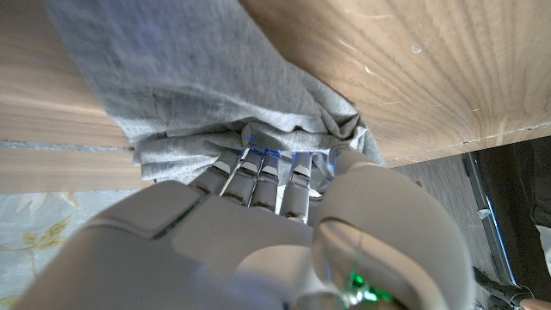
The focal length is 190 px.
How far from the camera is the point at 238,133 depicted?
12.3 centimetres
